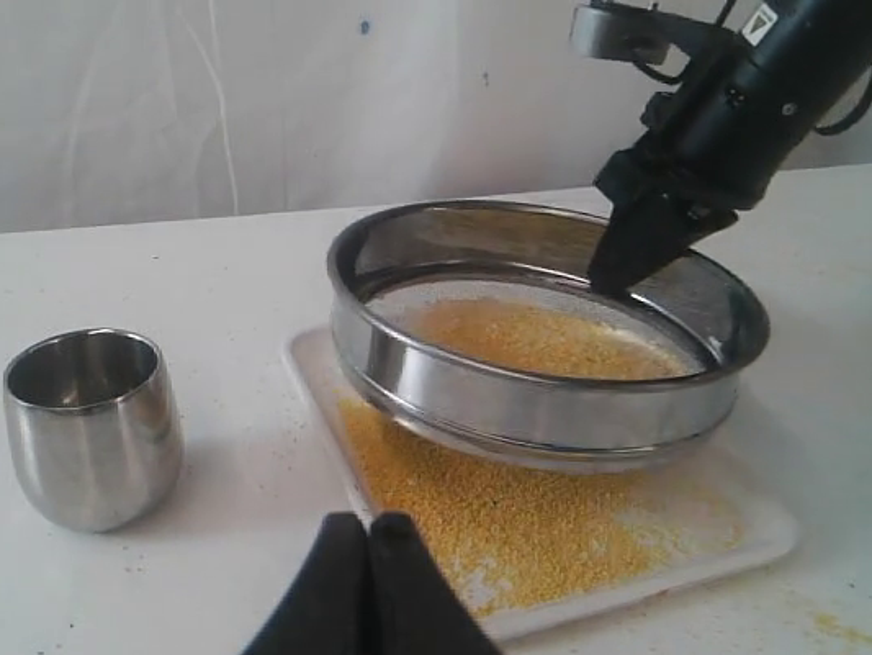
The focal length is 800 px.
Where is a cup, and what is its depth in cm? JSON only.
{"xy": [69, 470], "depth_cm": 34.2}
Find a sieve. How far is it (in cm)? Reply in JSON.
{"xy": [400, 261], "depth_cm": 46.6}
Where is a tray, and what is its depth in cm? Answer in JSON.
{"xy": [771, 531], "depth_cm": 37.9}
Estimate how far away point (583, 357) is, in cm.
45.4
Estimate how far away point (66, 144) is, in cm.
73.3
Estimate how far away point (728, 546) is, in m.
0.371
